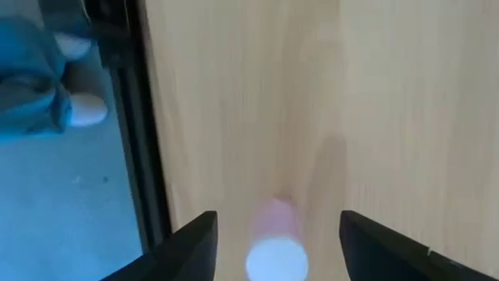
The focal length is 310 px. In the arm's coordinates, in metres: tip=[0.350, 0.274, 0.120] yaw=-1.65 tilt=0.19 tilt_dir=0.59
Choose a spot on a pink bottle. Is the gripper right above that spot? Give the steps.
Pink bottle: at (277, 250)
Where the gripper would land: (289, 174)
Offset right in the image ≈ -0.003 m
Offset up in the image ≈ -0.019 m
Image right, in the arm's axes = (cos(yaw), sin(yaw)) = (cos(-1.65), sin(-1.65)) = (-0.079, -0.997)
Image up, in the arm's axes = (-sin(yaw), cos(yaw)) = (0.997, -0.079)
Move = offset right × image right + offset up × image up = -0.003 × (-0.079, -0.997) + (-0.019) × (0.997, -0.079) = (-0.019, 0.004) m
Goal = tip + move = (0.350, 0.274) + (-0.019, 0.004) = (0.331, 0.278) m
Distance to move = √((-0.019)² + 0.004²) = 0.019 m
Lined up (within 0.02 m)? 0.019 < 0.02, so yes
